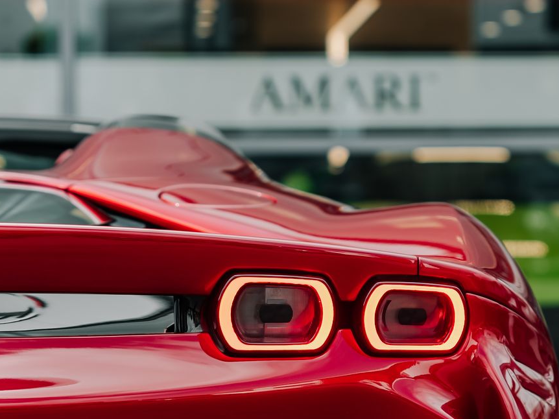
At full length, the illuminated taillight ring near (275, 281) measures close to 0.16 m.
